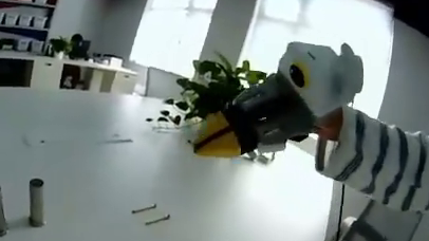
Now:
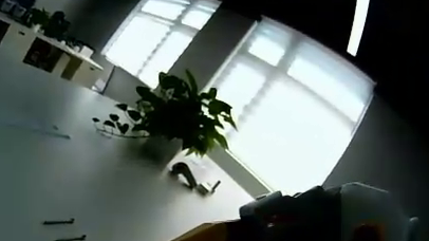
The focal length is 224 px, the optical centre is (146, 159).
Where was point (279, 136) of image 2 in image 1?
hidden
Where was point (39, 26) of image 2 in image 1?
[62, 53]
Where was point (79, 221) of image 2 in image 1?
[161, 204]
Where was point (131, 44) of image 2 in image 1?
[155, 43]
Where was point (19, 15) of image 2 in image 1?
[38, 49]
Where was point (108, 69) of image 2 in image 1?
[142, 72]
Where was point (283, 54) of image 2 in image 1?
[299, 7]
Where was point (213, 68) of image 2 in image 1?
[240, 41]
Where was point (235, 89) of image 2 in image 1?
[264, 55]
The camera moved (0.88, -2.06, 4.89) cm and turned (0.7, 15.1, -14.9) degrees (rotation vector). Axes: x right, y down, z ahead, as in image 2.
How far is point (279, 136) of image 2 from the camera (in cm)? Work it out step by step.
Match in image 1: hidden, so can't triangulate
Estimated depth ≈ 215.3 cm
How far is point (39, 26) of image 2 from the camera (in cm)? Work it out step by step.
Match in image 1: (62, 53)
Lens distortion: too large to triangulate
Estimated depth ≈ 254.0 cm
